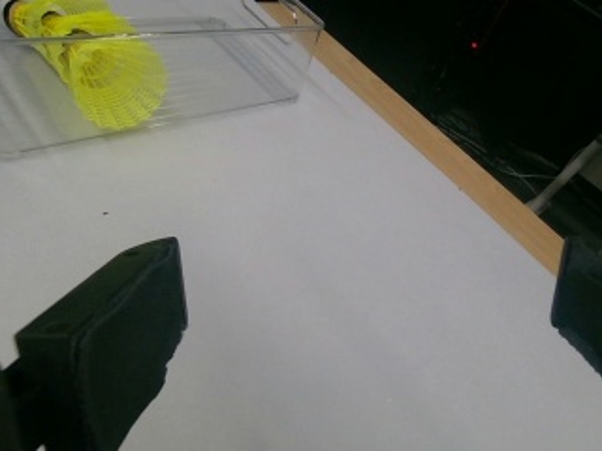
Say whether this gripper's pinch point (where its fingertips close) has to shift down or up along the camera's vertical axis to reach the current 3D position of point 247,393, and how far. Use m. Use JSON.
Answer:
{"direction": "down", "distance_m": 0.082}

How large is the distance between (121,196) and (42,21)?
5.54 inches

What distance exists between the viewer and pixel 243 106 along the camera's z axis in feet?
1.22

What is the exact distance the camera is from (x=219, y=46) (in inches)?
11.84

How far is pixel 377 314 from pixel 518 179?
1.70m

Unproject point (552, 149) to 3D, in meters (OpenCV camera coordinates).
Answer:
(0.991, -0.301, 1.531)

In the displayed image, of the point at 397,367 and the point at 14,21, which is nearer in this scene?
the point at 397,367

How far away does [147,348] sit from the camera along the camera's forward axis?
0.248 feet

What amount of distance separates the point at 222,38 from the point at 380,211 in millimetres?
178

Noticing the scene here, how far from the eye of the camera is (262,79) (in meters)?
0.36

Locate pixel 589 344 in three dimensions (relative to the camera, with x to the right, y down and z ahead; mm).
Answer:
(58, 24, 77)

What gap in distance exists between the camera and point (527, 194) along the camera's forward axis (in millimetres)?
1636

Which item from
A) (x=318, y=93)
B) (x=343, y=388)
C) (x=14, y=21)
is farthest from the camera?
(x=318, y=93)

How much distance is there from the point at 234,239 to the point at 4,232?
0.13m

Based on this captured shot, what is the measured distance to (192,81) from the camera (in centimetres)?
31.5

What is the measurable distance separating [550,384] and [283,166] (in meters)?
0.26

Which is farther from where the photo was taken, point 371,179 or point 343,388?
point 371,179

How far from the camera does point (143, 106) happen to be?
303 mm

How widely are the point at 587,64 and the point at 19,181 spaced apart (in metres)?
1.72

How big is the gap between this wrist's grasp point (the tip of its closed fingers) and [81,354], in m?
0.07

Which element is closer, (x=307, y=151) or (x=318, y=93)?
(x=307, y=151)

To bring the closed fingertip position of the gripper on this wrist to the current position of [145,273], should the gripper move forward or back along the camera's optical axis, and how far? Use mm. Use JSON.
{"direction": "back", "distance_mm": 36}

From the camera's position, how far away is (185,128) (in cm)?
33.4

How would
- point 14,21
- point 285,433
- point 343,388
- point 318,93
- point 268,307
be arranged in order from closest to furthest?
point 285,433 < point 343,388 < point 268,307 < point 14,21 < point 318,93

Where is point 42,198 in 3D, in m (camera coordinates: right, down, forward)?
(-0.155, -0.017, 0.259)

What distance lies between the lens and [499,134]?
5.639ft

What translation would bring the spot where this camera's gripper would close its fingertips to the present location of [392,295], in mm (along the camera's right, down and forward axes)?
(47, 43, 174)
